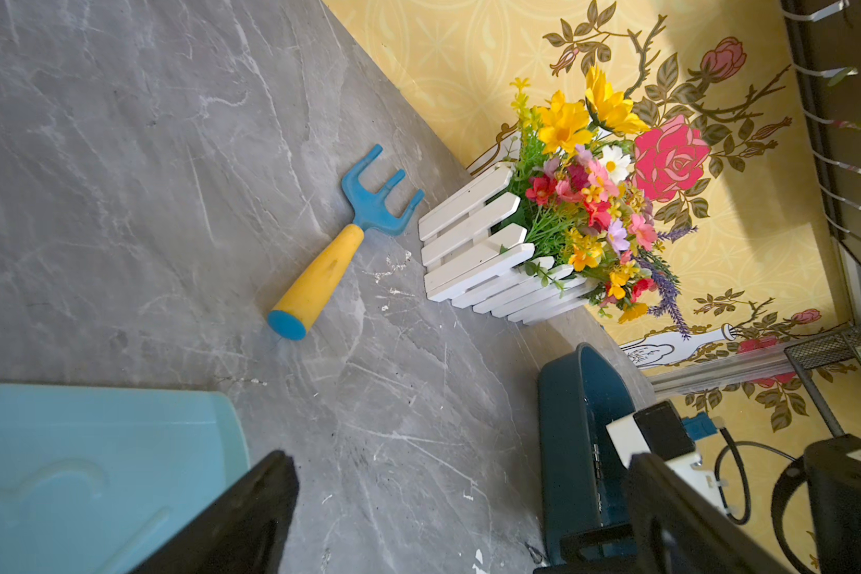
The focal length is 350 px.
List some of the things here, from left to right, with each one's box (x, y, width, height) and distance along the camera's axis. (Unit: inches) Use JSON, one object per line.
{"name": "toy garden fork", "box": [267, 144, 157, 196], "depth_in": 8.4}
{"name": "white picket fence planter", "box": [419, 163, 176, 161], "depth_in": 12.7}
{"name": "colorful artificial flower", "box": [525, 175, 33, 31], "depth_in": 11.2}
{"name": "colorful artificial flower", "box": [536, 91, 57, 66], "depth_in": 9.0}
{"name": "dark blue plastic bin", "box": [538, 343, 98, 222], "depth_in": 14.9}
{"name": "colorful artificial flower", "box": [567, 229, 37, 43], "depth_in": 11.8}
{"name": "colorful artificial flower", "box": [585, 201, 27, 32], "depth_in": 9.9}
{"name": "colorful artificial flower", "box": [586, 67, 64, 68], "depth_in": 10.9}
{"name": "colorful artificial flower", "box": [600, 146, 32, 39], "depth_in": 12.0}
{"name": "colorful artificial flower", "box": [607, 217, 23, 38], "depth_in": 11.6}
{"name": "colorful artificial flower", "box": [608, 271, 19, 31], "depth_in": 13.0}
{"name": "colorful artificial flower", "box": [629, 214, 29, 36], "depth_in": 12.4}
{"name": "colorful artificial flower", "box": [635, 115, 76, 87], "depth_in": 20.2}

